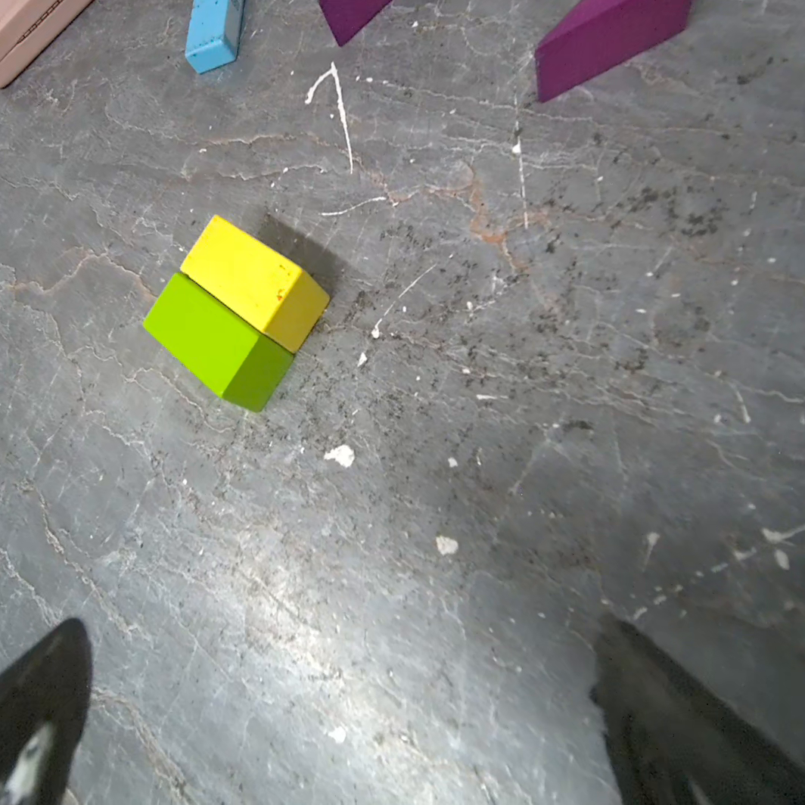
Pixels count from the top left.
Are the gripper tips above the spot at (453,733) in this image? yes
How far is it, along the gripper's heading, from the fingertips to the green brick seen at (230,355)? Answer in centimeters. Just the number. 12.1
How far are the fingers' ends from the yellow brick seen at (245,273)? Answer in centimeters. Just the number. 15.2
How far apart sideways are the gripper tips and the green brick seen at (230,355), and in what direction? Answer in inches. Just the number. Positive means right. -2.0
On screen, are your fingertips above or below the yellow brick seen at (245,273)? below
